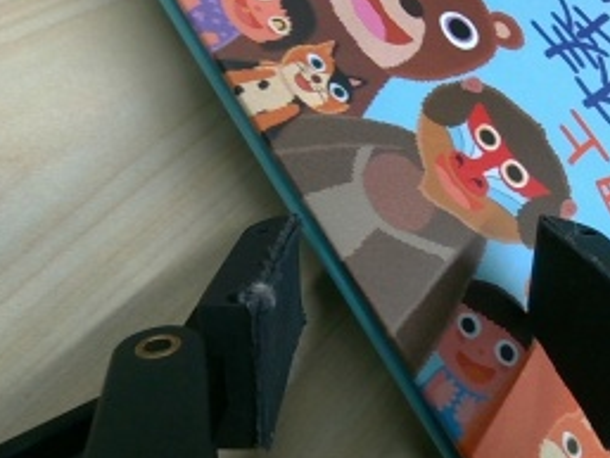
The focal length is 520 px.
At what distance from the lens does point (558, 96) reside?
5.66 inches

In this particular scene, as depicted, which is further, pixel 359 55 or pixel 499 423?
pixel 359 55

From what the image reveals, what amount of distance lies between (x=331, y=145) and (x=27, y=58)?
79 millimetres

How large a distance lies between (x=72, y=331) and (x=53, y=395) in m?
0.01

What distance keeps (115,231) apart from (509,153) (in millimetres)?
96

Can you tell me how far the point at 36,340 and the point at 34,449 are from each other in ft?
0.18

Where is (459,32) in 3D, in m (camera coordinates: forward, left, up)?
(0.138, -0.043, 0.055)

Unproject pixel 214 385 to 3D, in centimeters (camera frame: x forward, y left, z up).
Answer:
(7.2, 1.2, -2.1)

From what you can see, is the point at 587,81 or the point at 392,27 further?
the point at 587,81

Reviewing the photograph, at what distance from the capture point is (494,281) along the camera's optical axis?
10.5 centimetres

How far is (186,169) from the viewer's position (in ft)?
0.43

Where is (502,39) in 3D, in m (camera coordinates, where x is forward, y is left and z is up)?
(0.145, -0.058, 0.056)

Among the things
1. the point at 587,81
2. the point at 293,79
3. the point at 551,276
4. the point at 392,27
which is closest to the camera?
the point at 551,276

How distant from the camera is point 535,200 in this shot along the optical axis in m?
0.12

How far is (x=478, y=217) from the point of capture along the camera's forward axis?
111 mm

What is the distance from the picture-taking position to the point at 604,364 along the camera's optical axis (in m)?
0.07

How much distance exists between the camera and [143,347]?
0.07 m

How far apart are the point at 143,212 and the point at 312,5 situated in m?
0.06

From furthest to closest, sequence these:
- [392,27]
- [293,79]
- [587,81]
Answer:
[587,81] → [392,27] → [293,79]

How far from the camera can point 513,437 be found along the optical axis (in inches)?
3.52

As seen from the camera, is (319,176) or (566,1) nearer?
(319,176)

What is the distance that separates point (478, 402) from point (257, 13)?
9.1cm

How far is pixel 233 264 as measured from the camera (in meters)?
0.08
